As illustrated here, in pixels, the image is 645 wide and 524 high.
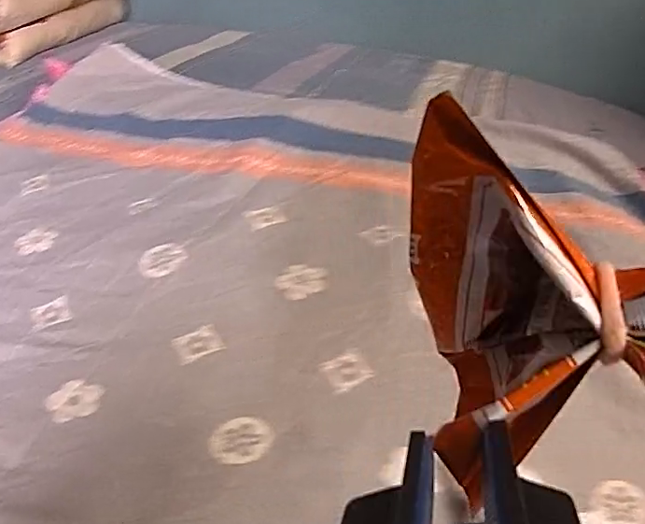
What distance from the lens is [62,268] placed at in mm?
566

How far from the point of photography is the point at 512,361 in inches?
4.89

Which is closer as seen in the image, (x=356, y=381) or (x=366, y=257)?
(x=356, y=381)

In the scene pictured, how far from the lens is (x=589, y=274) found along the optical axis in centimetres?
11.7

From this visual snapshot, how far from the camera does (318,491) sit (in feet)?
1.26

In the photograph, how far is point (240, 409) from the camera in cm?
44.4

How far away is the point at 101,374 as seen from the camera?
46.3cm

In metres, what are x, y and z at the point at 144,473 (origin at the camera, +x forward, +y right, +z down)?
(0.386, -0.136, 0.148)

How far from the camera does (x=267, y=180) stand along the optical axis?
0.72 metres

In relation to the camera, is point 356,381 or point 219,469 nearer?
point 219,469

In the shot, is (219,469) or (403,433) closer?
(219,469)

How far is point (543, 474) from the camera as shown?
393mm

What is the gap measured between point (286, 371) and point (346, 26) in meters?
1.39

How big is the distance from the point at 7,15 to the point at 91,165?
917mm

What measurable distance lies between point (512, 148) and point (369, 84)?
0.54 meters

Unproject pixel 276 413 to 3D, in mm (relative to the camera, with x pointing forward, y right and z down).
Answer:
(442, -39, 117)

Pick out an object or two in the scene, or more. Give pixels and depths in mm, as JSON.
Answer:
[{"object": "bed", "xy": [80, 250], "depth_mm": 590}]

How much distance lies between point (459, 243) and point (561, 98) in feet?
4.65
